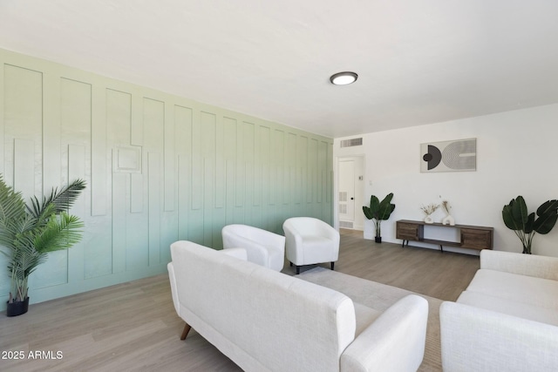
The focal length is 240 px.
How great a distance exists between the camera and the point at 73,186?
8.66 feet

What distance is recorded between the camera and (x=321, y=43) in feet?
7.48

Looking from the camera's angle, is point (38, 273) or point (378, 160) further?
point (378, 160)

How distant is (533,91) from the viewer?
11.2 ft

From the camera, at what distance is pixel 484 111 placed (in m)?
4.24

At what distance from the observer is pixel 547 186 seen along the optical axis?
3949 millimetres

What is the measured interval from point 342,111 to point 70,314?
14.9 feet

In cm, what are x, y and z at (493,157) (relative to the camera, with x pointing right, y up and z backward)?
(398, 53, -442)

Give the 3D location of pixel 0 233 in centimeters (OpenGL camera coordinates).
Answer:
(-261, -45, -223)

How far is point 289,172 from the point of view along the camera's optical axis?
5.37 m

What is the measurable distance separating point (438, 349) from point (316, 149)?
476 centimetres

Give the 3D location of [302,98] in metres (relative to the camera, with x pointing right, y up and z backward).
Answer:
(0.37, 1.36, -3.71)

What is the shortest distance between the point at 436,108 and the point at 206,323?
463cm

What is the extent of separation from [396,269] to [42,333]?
4.29 metres

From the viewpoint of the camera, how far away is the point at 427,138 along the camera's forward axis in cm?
513

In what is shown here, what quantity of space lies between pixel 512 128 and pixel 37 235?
6.88m

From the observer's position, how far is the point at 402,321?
115cm

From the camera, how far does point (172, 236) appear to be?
353cm

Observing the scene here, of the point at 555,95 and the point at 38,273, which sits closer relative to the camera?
the point at 38,273

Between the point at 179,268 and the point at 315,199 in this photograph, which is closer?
the point at 179,268

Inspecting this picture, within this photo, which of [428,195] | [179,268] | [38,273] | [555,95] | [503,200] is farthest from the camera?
[428,195]

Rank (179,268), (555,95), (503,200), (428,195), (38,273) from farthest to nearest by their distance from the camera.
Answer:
(428,195)
(503,200)
(555,95)
(38,273)
(179,268)

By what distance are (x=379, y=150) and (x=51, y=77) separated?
19.5 feet
